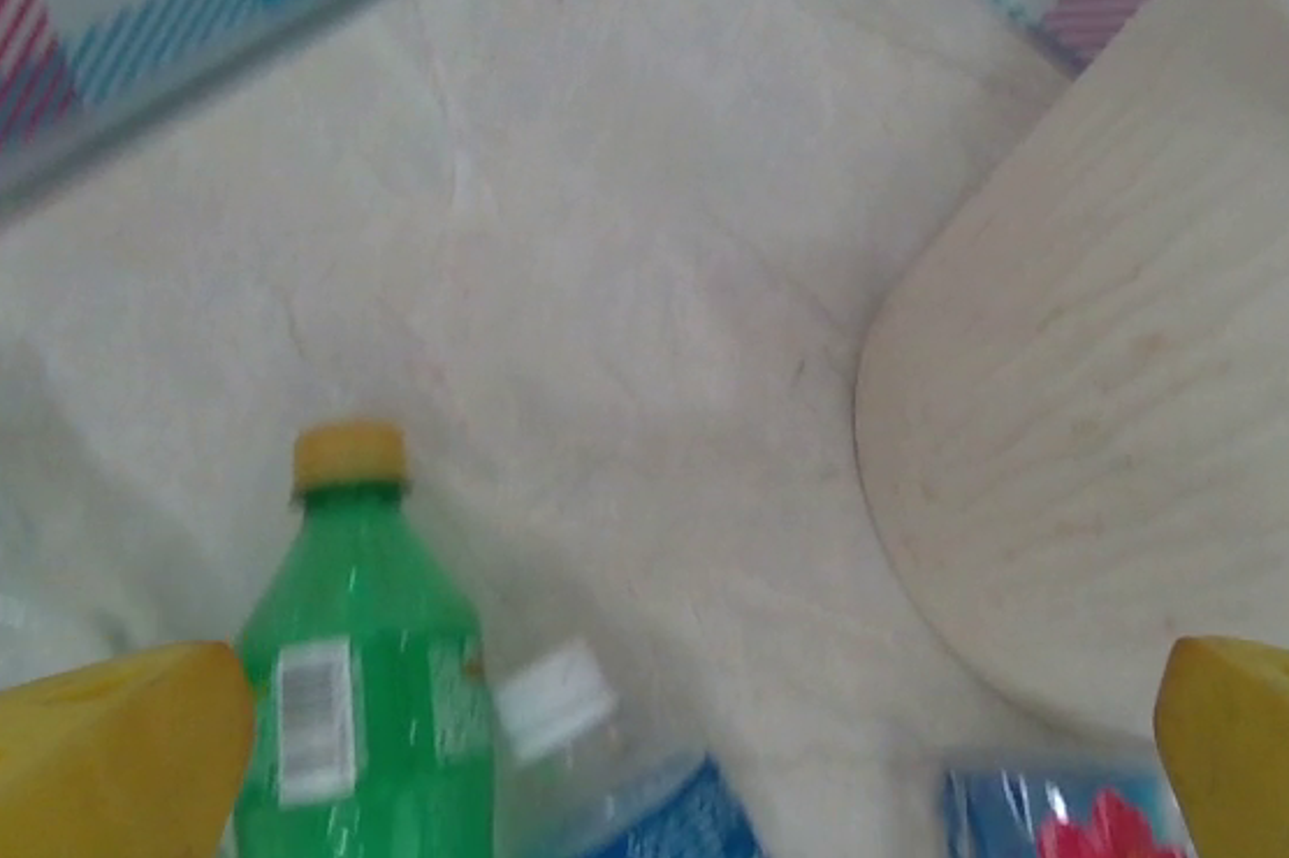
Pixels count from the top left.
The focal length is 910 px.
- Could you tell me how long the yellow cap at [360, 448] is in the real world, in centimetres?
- About 2.9 centimetres
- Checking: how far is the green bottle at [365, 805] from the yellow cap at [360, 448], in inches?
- About 3.5 inches
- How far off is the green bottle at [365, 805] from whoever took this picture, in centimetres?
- About 19.9 centimetres
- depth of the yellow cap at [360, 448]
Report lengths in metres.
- About 0.247 metres
